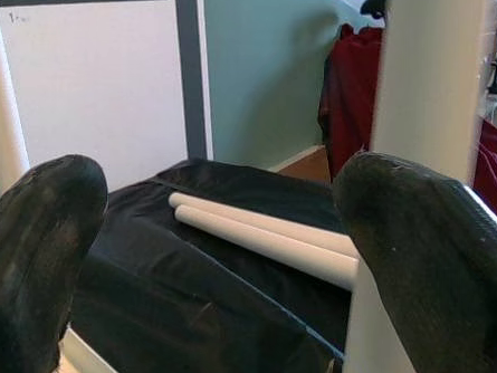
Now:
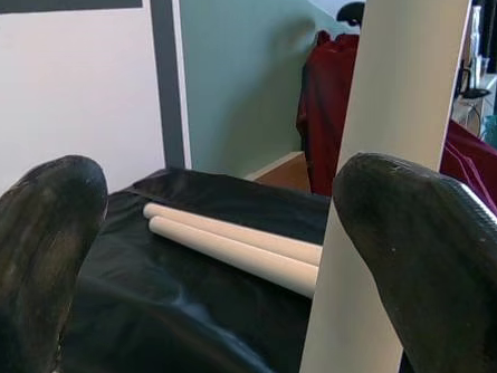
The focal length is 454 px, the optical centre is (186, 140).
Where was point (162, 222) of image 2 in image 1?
[188, 211]
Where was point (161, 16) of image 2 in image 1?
[185, 7]
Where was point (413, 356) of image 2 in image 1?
on the gripper
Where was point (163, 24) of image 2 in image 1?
[188, 16]
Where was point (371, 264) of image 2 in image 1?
on the gripper
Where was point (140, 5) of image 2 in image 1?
out of view
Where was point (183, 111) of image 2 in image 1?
[207, 103]
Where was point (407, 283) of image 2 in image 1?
on the gripper
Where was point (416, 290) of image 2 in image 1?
on the gripper
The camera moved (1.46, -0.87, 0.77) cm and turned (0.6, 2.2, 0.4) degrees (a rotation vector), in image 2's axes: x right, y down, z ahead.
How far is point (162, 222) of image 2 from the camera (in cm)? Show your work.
Same point in image 1: (188, 211)
Lens distortion: small
Without the rotation = (188, 211) rotated by (-0.6, -2.2, -0.4) degrees = (171, 216)
Parallax in x = 171 - 162 = 9 px, too small to triangulate
Depth by eye ≈ 74.1 cm
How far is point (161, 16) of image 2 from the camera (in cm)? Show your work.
Same point in image 1: (185, 7)
Lens distortion: small
Without the rotation = (185, 7) rotated by (-0.6, -2.2, -0.4) degrees = (167, 12)
Parallax in x = 167 - 161 = 6 px, too small to triangulate
Depth by eye ≈ 101.7 cm
